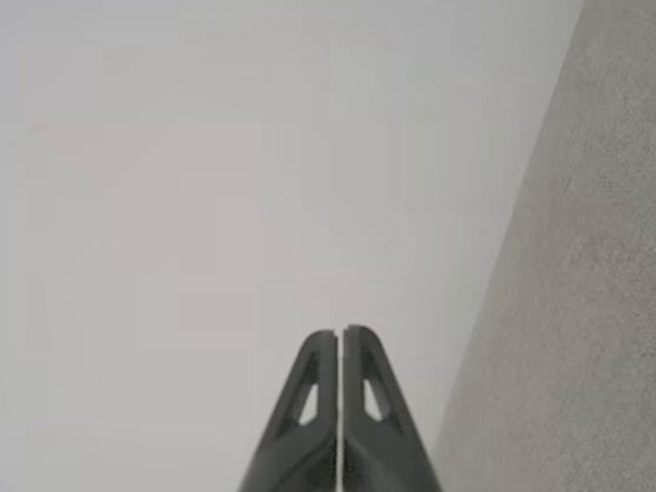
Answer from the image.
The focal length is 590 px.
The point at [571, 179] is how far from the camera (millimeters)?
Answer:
approx. 316 millimeters
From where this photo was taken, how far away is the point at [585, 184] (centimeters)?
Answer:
approx. 29.7 centimeters
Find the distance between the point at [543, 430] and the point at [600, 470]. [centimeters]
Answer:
approx. 6.0 centimeters
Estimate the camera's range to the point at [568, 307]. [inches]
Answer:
approx. 11.8 inches
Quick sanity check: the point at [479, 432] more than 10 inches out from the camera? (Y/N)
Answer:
Y
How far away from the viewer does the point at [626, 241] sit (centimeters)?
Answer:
approx. 25.2 centimeters
